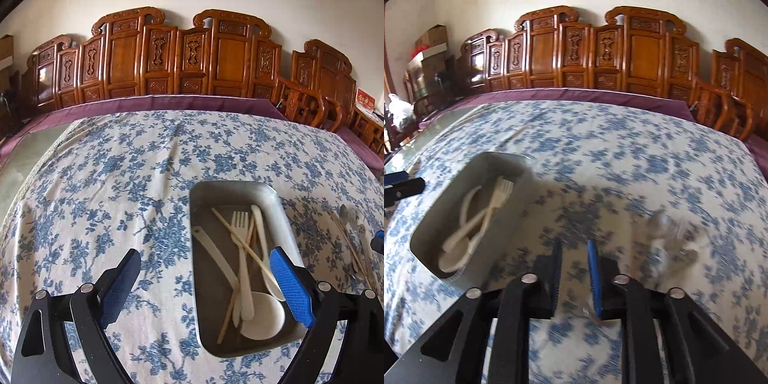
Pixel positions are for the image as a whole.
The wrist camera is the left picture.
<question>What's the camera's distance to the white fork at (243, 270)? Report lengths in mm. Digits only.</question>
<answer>191</answer>
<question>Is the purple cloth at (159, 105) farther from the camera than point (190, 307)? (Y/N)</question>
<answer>Y.</answer>
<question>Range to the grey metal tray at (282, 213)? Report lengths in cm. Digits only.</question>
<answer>20.9</answer>
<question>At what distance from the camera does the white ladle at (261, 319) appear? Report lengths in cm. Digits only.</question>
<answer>14.7</answer>
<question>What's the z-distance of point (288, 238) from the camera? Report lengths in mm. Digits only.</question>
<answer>191</answer>
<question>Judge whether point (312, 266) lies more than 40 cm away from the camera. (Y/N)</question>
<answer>N.</answer>
